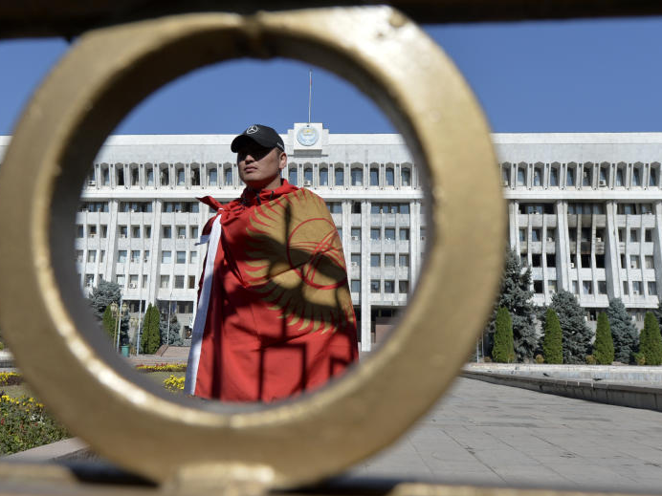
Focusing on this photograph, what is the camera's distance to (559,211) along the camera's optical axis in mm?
45411

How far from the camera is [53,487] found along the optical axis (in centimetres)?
46

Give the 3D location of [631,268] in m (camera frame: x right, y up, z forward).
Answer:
(23.89, -1.60, 44.83)

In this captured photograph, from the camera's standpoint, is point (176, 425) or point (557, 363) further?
point (557, 363)

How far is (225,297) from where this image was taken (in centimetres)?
205

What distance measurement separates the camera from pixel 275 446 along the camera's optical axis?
443mm

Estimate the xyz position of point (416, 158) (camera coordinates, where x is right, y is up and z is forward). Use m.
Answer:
(0.08, 0.08, 0.51)

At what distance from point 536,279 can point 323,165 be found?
1949 cm

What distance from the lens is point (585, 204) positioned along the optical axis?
1813 inches

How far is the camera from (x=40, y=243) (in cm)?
48

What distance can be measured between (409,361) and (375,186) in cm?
4523

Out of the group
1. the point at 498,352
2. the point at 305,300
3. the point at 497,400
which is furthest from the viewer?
the point at 498,352

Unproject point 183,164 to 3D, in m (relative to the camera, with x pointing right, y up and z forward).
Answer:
(-12.30, 6.91, 45.09)

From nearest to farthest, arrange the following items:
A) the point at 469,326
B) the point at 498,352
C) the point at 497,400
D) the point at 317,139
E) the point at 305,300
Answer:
the point at 469,326 → the point at 305,300 → the point at 497,400 → the point at 498,352 → the point at 317,139

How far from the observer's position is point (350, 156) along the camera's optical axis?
145ft

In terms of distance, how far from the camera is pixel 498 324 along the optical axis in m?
35.1

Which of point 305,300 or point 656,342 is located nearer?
point 305,300

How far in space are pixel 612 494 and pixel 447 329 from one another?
21 cm

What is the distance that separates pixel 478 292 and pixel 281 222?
1.68m

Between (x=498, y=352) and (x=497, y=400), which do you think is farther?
(x=498, y=352)

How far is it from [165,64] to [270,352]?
4.86ft

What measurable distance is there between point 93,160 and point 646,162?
167 feet

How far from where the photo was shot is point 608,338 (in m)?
36.6
